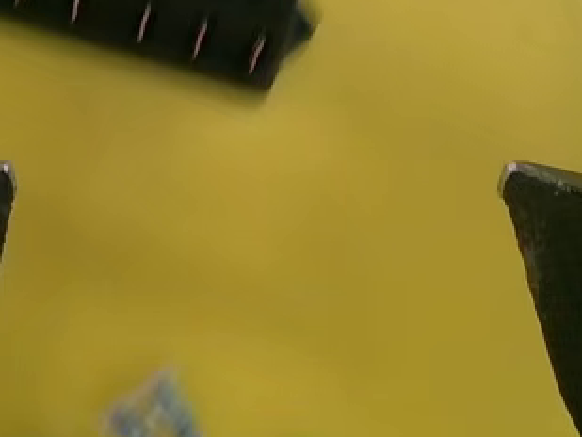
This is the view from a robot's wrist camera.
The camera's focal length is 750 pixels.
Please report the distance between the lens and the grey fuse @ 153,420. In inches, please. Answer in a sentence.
Looking through the camera, the grey fuse @ 153,420 is about 6.1 inches away.
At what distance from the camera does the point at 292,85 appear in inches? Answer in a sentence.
Relative to the camera, the point at 292,85 sits at a depth of 8.1 inches.
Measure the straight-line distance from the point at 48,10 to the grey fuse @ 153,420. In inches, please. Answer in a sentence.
A string stretched from the point at 48,10 to the grey fuse @ 153,420 would measure 4.0 inches.
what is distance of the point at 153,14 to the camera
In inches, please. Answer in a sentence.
The distance from the camera to the point at 153,14 is 7.1 inches.
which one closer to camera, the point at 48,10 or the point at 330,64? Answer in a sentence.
Between the point at 48,10 and the point at 330,64, the one that comes first in depth is the point at 48,10.
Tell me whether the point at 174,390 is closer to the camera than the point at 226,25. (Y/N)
Y
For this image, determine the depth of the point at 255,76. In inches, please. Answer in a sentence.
In this image, the depth of the point at 255,76 is roughly 7.7 inches.
